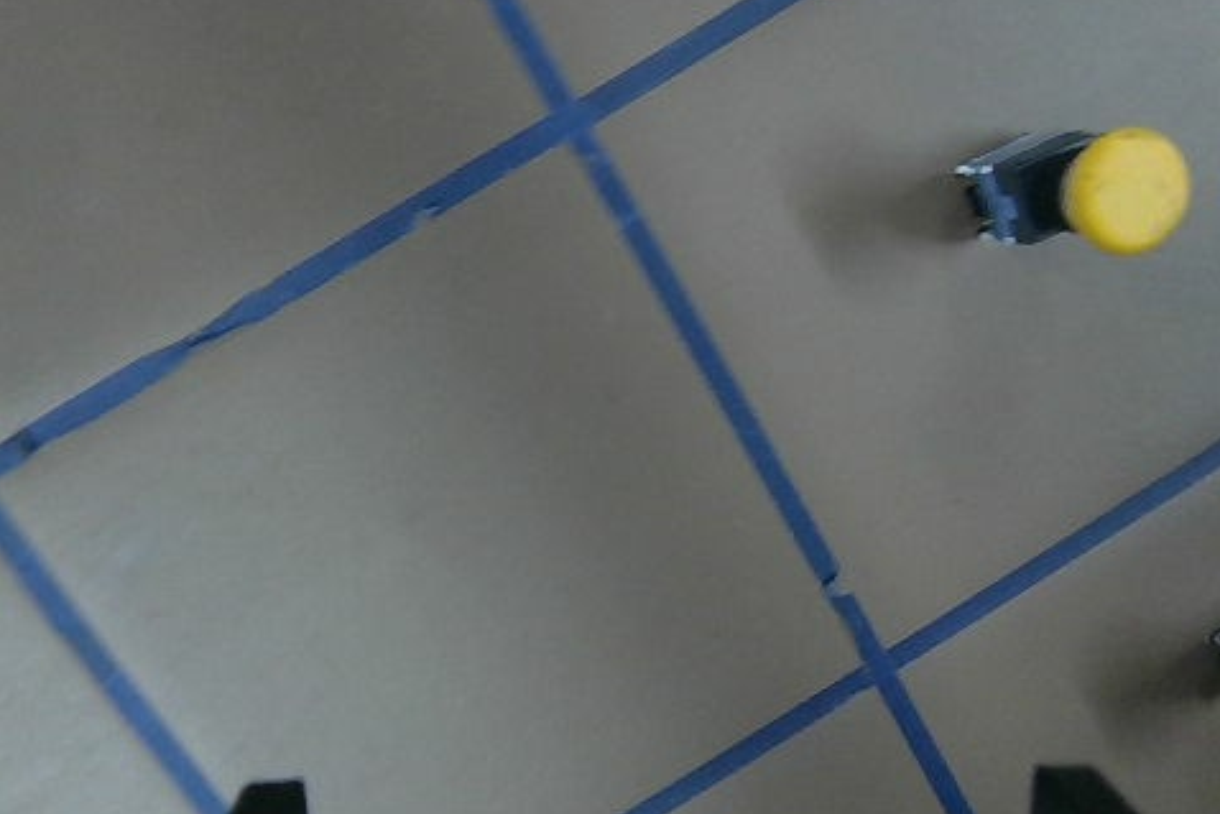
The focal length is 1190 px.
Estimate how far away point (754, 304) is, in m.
0.458
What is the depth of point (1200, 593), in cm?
51.9
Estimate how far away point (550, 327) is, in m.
0.447
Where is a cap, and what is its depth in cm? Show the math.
Position in the image: (1126, 187)
Endpoints: (1090, 241), (1166, 139)
Apparent size = sqrt((1166 - 1090)^2 + (241 - 139)^2) = 127 px
True size ≈ 4.1 cm
Depth = focal length * true size / apparent size = 1190 * 4.1 / 127 = 38.4 cm
